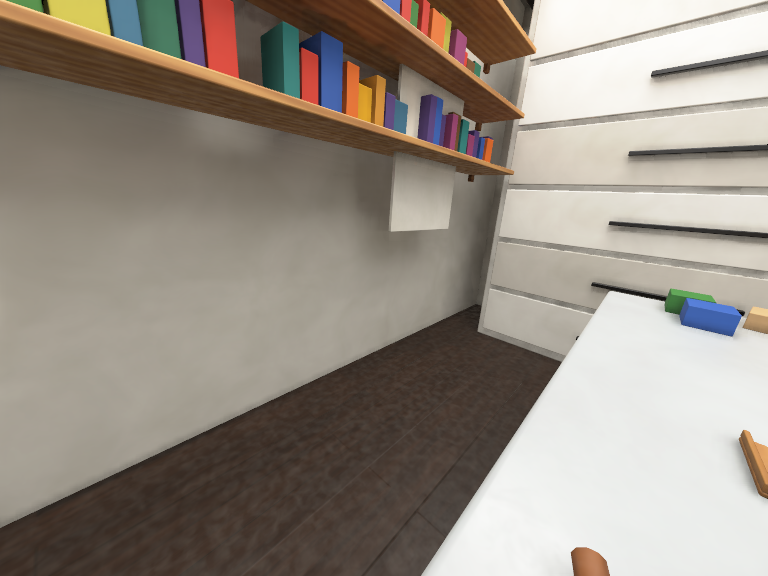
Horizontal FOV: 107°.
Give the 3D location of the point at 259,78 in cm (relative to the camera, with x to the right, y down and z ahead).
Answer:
(-51.3, -86.3, 118.4)

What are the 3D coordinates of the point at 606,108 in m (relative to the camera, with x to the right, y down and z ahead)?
(1.375, -1.109, 1.776)

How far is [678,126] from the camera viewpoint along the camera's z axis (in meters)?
1.588

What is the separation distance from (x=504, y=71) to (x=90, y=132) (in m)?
3.033

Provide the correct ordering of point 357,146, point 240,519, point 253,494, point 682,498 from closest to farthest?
1. point 682,498
2. point 240,519
3. point 253,494
4. point 357,146

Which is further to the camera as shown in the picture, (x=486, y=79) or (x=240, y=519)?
(x=486, y=79)

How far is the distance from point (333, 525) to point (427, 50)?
1.877 metres

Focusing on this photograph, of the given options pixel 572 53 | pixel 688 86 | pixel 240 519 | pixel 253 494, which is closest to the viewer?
pixel 240 519

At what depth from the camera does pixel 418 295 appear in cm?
246.6

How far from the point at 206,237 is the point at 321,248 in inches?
22.62

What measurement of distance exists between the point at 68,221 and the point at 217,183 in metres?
0.463

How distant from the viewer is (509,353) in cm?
231.1

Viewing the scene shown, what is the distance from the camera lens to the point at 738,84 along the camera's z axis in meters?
1.430

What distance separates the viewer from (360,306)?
1.965m

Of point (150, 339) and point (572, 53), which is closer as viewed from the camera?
point (150, 339)

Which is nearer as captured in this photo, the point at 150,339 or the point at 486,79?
the point at 150,339

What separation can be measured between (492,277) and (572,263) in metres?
0.588

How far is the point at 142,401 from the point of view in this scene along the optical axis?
1158 mm

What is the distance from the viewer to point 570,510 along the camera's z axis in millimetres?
354

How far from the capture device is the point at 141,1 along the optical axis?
666 mm

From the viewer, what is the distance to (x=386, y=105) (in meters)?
1.251

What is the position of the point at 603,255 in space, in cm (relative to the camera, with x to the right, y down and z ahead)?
(147.3, -21.8, 192.9)

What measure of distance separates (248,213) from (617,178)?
2157 mm
